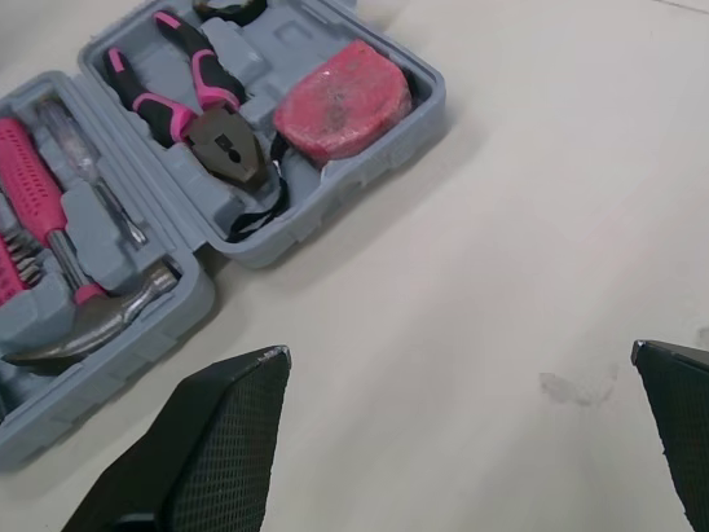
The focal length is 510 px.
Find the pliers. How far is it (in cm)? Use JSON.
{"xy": [219, 135], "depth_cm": 23.8}
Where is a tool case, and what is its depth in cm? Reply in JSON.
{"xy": [175, 201], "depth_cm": 22.8}
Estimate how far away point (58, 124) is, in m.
0.270
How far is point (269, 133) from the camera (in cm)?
25.0
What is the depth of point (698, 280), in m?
0.189
